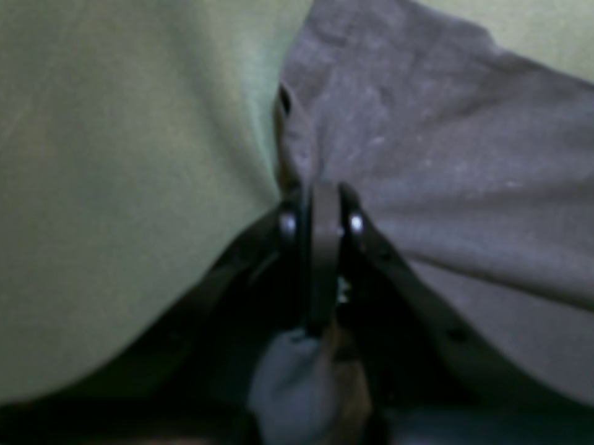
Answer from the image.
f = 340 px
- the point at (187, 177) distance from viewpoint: 5.0 inches
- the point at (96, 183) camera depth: 5.3 inches
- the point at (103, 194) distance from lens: 5.2 inches
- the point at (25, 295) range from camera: 5.1 inches
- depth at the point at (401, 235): 4.6 inches
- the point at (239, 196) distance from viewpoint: 4.8 inches
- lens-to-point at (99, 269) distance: 4.9 inches
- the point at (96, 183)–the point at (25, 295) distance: 1.9 inches
